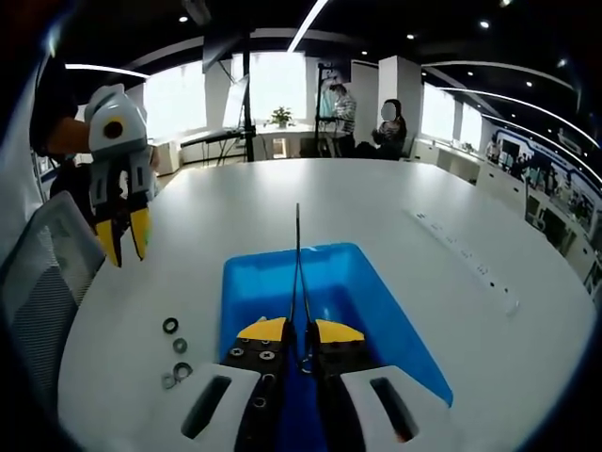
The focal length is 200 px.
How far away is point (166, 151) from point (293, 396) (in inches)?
169.44

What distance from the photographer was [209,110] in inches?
129.08

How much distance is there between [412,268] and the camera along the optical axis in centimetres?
22.5

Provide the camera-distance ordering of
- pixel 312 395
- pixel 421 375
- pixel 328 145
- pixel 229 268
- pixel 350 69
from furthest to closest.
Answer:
pixel 328 145, pixel 350 69, pixel 229 268, pixel 312 395, pixel 421 375

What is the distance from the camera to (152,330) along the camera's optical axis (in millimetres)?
140

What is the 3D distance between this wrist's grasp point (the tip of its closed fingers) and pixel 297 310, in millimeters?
56

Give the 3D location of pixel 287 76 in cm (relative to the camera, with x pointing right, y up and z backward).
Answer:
(-30.0, 311.9, -314.0)

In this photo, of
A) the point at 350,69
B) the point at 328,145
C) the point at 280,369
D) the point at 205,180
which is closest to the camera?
the point at 280,369

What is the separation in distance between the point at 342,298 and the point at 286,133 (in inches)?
86.67

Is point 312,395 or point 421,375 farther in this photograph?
point 312,395

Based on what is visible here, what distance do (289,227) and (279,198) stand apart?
0.376 feet

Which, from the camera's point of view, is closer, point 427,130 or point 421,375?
point 421,375

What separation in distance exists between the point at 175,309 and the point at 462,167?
3.461 meters

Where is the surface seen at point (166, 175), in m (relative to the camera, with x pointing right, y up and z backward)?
(-2.793, 1.130, -3.275)

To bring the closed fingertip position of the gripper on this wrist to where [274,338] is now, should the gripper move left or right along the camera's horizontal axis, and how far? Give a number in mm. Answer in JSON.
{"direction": "left", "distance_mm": 17}

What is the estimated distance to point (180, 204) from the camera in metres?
0.382

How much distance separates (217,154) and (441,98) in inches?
219.98

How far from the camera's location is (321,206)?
0.369 metres

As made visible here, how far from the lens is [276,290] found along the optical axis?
185 mm

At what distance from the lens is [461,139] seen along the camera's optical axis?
11.946ft

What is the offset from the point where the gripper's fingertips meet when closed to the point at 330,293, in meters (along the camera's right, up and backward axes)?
(0.025, -0.002, -0.069)

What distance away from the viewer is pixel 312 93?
341.2cm

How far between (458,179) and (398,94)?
3.481 m

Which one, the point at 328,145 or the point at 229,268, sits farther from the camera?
the point at 328,145

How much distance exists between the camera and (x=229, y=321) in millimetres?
118

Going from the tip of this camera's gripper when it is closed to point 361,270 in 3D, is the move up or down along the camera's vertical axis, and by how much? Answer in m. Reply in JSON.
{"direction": "up", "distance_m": 0.026}

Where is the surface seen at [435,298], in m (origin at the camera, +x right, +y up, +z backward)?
(0.154, -0.077, -0.182)
